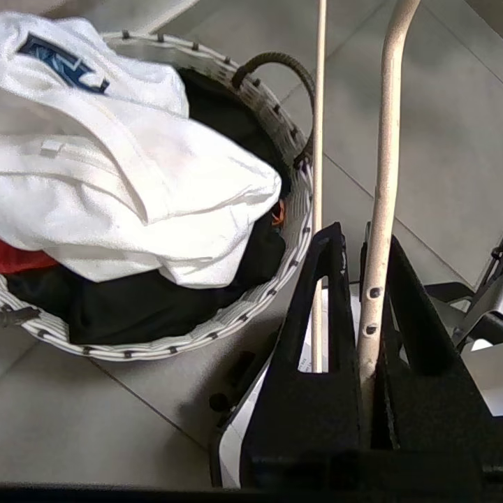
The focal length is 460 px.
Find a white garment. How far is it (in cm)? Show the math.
Location: (98, 180)
Edge pixels: (28, 250), (131, 59)
Span in pixels = √((131 - 28)² + (250 - 59)²) = 217 px
Real span ≈ 19.4 cm
Distance = focal length × real span / span in pixels = 460 × 19.4 / 217 = 41.1 cm
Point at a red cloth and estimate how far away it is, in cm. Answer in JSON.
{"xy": [2, 257], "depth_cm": 42.0}
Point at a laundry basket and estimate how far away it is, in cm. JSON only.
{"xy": [167, 49], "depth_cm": 52.2}
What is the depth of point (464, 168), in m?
1.122
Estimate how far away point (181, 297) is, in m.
0.467
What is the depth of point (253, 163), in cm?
47.2
